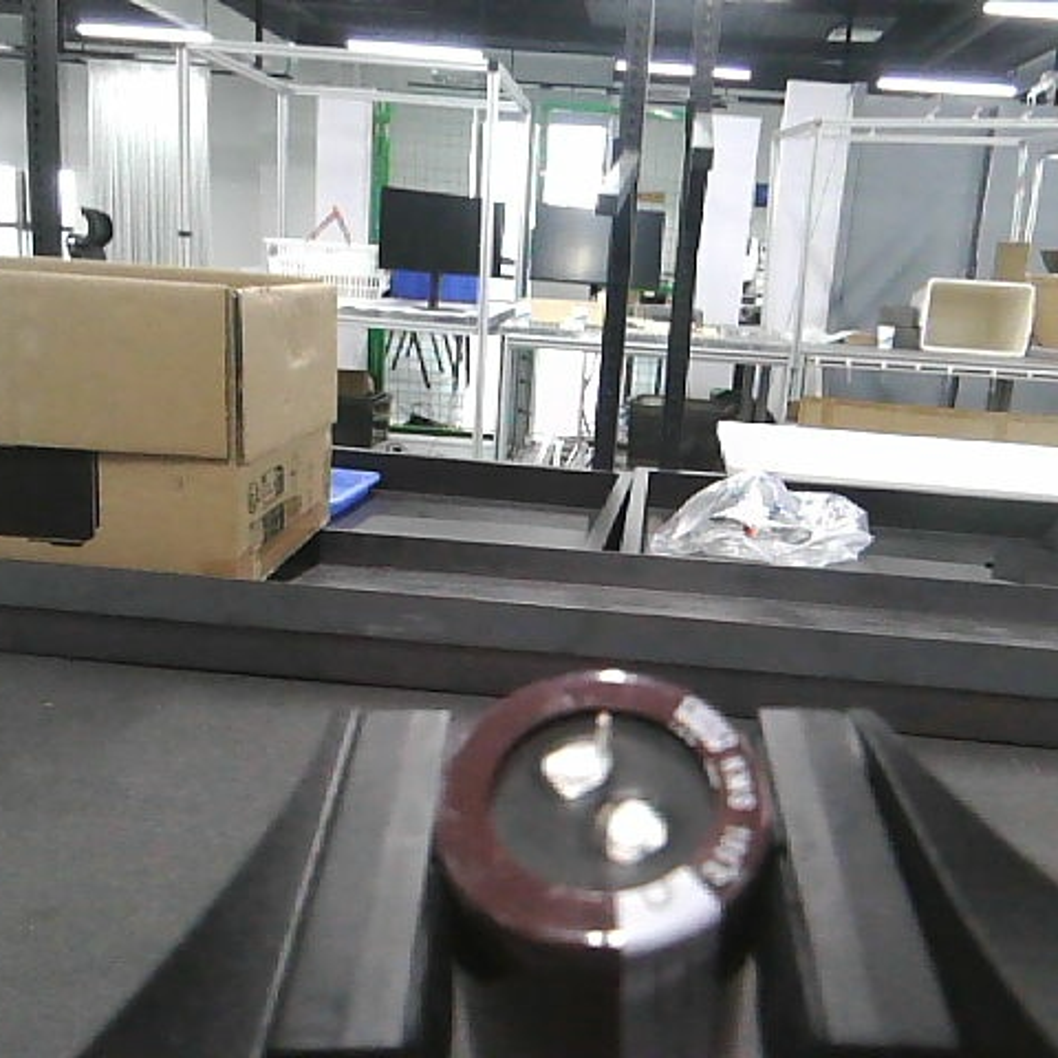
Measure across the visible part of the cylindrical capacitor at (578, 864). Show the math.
Real span ~ 2.5 cm
Edges: (444, 864), (763, 864)
Apparent span = 763 - 444 = 319 px
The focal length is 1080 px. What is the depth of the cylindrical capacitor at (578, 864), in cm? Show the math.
Depth = focal length * real span / apparent span = 1080 * 2.5 / 319 = 8.5 cm
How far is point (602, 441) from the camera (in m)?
1.842
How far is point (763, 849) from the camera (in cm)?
8.8
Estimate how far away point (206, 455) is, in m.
0.830
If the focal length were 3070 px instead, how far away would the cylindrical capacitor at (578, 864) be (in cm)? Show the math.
Depth = focal length * real span / apparent span = 3070 * 2.5 / 319 = 24.1 cm
